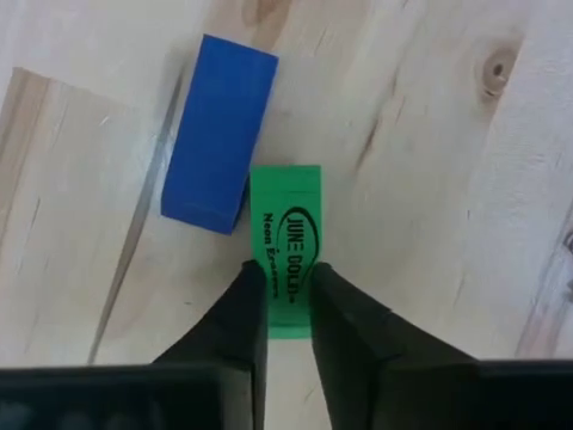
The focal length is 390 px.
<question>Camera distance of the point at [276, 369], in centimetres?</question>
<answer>About 11.0 cm.</answer>
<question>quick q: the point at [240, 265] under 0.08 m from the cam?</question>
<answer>No.</answer>
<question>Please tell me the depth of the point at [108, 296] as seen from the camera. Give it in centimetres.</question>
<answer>About 10.3 cm.</answer>
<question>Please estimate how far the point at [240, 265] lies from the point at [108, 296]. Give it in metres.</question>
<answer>About 0.037 m.</answer>
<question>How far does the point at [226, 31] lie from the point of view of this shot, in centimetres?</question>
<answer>About 9.8 cm.</answer>
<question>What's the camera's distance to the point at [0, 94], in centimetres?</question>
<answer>About 9.4 cm.</answer>
